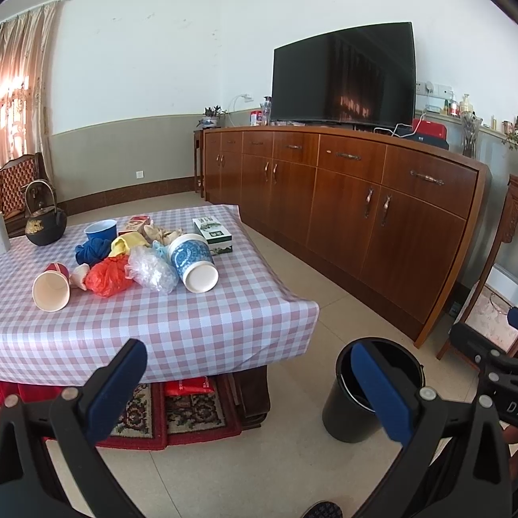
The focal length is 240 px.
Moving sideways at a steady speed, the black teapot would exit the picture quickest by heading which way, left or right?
left
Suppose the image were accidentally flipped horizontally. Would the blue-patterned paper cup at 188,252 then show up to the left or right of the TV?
right
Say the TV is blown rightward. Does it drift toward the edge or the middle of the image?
the edge
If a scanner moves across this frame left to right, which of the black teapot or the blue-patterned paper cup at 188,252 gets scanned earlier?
the black teapot
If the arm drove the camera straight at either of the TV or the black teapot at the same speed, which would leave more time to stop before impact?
the TV
